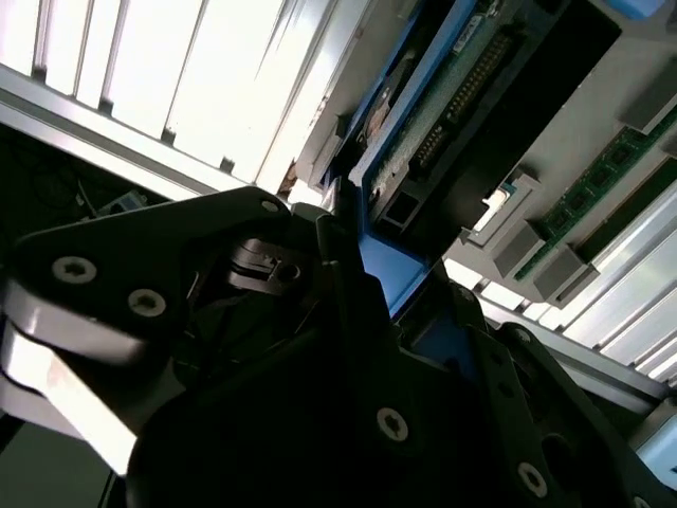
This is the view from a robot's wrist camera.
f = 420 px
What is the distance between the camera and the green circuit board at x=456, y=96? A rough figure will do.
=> About 12 cm from the camera.
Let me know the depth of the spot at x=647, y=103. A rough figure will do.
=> The spot at x=647, y=103 sits about 22 cm away.
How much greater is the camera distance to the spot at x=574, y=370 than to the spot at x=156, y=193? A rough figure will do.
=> The gap is 7 cm.
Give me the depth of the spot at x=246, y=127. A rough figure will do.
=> Somewhere near 26 cm.
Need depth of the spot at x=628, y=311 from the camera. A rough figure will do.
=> It's 32 cm away.
